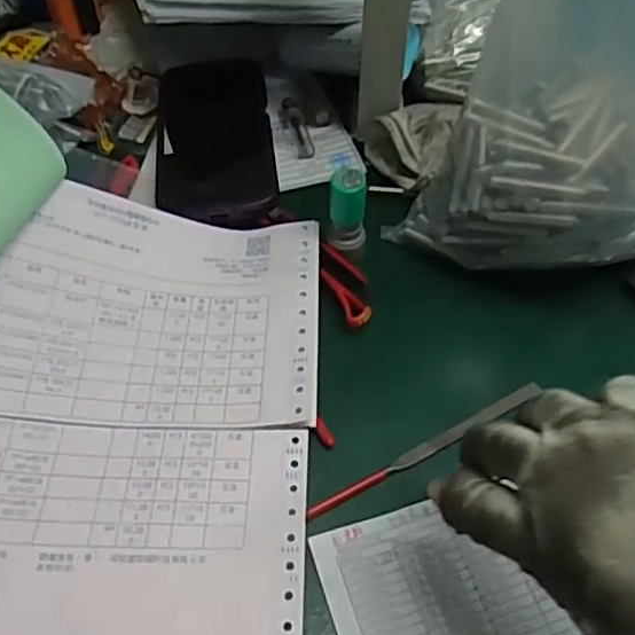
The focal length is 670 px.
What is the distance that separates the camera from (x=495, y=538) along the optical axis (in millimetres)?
225

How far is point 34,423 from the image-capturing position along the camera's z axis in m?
0.342

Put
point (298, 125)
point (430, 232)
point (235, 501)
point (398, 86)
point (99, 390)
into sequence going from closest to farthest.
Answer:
point (235, 501)
point (99, 390)
point (430, 232)
point (398, 86)
point (298, 125)

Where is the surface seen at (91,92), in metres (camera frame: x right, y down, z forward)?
(-0.156, -0.156, 0.460)

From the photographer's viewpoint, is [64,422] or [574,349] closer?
[64,422]

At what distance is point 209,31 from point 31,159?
250mm

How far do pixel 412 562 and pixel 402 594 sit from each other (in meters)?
0.015

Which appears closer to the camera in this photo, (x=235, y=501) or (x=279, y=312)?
(x=235, y=501)

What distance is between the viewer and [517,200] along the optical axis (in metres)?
0.355

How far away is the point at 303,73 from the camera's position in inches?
21.14

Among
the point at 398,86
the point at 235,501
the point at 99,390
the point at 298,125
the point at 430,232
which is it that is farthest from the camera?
the point at 298,125

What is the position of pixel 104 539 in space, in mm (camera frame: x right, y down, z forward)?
(-99, 103, 312)

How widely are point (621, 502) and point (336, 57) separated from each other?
1.352 feet

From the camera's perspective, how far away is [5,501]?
1.045 ft

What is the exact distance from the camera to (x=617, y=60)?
0.369 meters

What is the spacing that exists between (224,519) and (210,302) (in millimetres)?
131

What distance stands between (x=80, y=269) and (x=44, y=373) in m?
0.064

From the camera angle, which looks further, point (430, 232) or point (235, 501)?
point (430, 232)

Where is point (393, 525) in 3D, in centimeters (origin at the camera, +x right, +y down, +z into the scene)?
(3.6, 9.9, 31.8)

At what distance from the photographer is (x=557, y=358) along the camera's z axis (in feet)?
1.360

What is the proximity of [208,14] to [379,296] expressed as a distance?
8.81 inches

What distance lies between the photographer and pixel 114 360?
0.366 m

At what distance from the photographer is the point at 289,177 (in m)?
0.469
